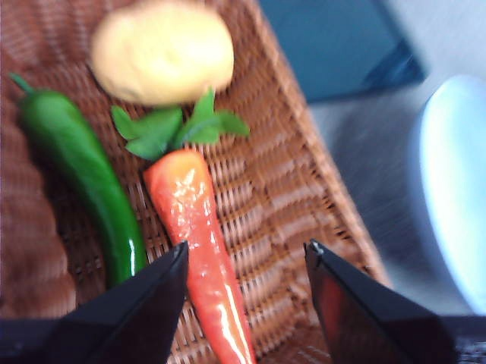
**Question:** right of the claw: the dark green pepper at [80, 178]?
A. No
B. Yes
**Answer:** A

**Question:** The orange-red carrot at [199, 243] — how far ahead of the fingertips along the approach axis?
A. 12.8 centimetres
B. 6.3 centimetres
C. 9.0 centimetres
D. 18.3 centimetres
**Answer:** B

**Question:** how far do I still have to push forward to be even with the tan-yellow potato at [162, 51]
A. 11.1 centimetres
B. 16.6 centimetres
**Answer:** A

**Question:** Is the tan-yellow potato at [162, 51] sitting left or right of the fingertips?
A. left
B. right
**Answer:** A

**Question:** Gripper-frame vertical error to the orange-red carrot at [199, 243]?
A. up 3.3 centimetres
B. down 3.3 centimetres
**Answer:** B

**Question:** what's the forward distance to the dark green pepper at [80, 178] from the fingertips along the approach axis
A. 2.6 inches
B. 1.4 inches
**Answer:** A

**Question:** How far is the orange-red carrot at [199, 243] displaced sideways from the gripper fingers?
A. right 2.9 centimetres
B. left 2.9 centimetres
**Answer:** B

